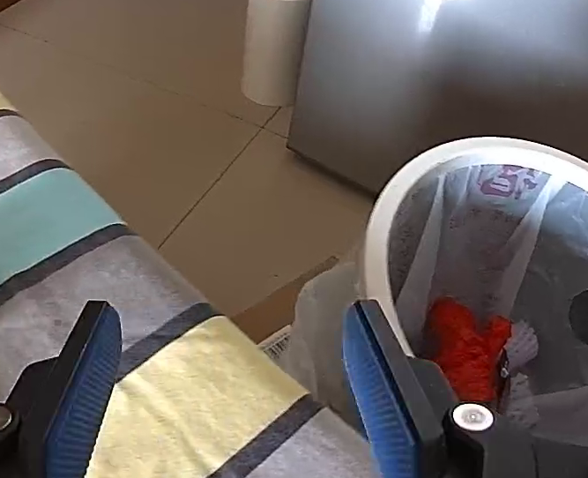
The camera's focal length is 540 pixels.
Question: Tell me the distance from the viewpoint to the spot at (438, 95). In inches, please.
Answer: 29.3 inches

Question: How much distance lies between the spot at (327, 31) and the spot at (99, 349), point to point? In inches, please.
Answer: 29.1 inches

Question: The spot at (316, 290) to the spot at (438, 95), how far? In inches, please.
Answer: 19.6 inches

